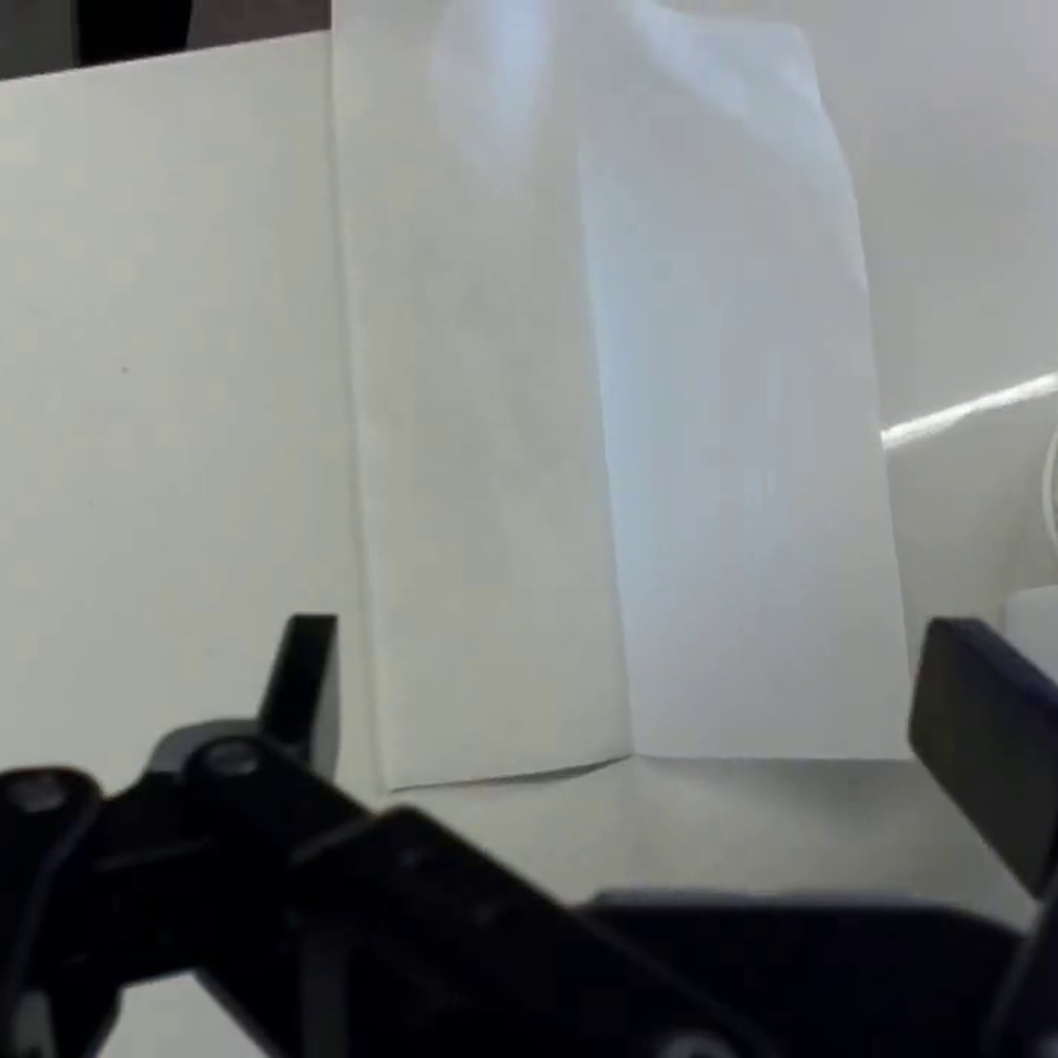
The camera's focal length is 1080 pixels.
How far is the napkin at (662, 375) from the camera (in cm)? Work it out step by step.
Physical span ≈ 15.1 cm
Edge pixels: (354, 398), (873, 360)
Span in the image = √((873 − 354)² + (398 − 360)²) = 520 px
Distance = focal length × physical span / span in the image = 1080 × 15.1 / 520 = 31.4 cm
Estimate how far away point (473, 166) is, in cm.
32.2
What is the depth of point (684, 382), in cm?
33.4
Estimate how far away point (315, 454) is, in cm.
30.2
